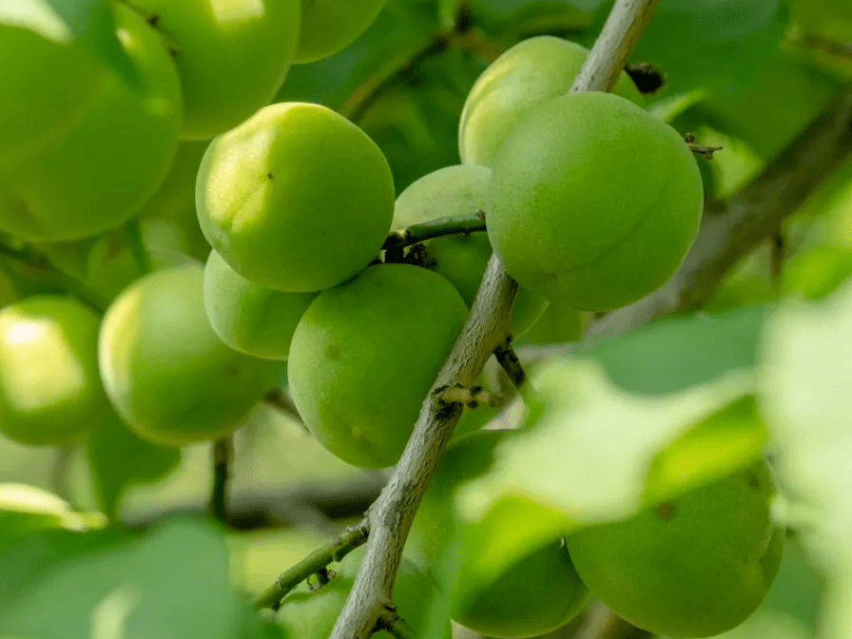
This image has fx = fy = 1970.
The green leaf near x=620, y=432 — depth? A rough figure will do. 26 cm.
